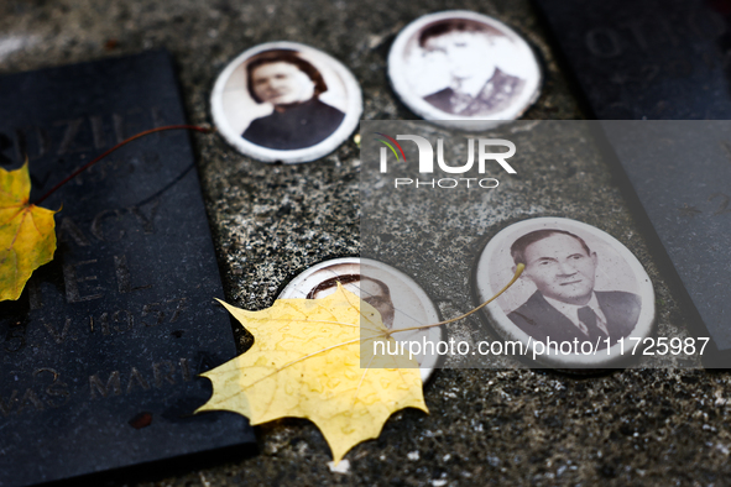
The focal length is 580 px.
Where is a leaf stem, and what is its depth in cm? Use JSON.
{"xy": [115, 148], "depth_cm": 27.2}
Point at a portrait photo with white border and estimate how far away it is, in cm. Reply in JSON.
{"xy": [565, 292], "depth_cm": 24.1}
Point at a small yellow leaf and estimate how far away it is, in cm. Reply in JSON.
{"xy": [316, 370], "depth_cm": 22.1}
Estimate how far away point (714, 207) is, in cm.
25.7
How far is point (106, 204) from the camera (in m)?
0.267
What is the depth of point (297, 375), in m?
0.220
